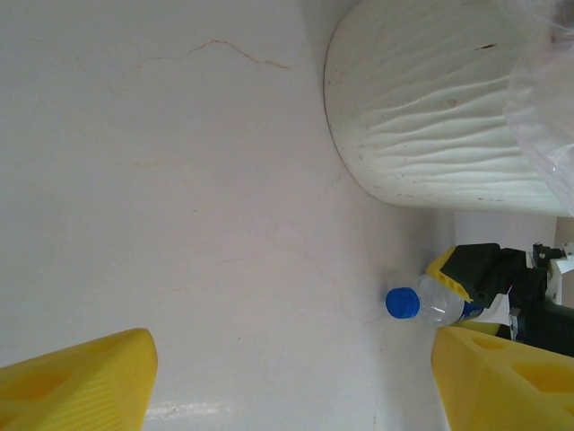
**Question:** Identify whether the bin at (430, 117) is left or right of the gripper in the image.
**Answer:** Confirmed: right.

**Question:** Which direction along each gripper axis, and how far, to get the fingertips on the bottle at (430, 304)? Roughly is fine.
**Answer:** You'd move 14 cm right, 15 cm down and 20 cm forward.

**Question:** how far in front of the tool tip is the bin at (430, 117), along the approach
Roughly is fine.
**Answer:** Roughly 18 cm ahead of the tips.

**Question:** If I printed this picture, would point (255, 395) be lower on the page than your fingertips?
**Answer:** Yes.

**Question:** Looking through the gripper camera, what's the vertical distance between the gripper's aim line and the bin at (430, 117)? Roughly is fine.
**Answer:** Offset is 3 cm up.

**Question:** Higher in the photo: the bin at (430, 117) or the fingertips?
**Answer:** The bin at (430, 117) is higher in the photo.

